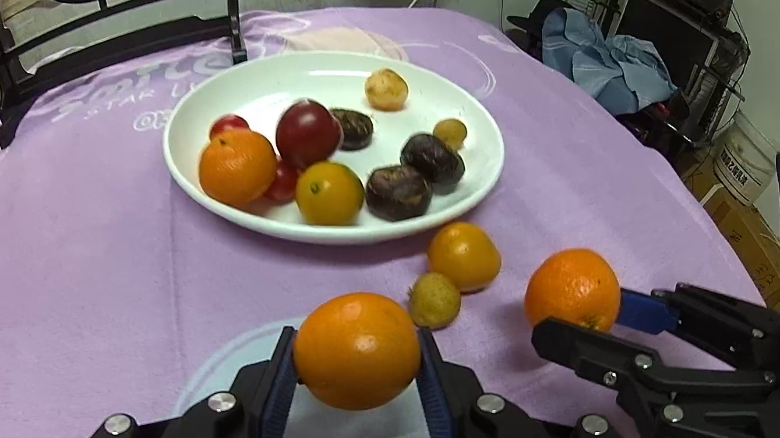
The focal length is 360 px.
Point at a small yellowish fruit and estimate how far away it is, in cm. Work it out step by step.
Position in the image: (433, 299)
Edges: (409, 294), (460, 307)
Apparent size = √((460 - 409)² + (307 - 294)²) = 53 px
True size ≈ 2.7 cm
Depth = focal length · true size / apparent size = 360 · 2.7 / 53 = 18.3 cm
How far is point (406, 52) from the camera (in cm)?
39.4
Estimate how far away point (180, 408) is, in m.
0.14
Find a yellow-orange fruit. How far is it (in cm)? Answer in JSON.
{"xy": [463, 256], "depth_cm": 17.5}
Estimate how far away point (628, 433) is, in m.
0.14
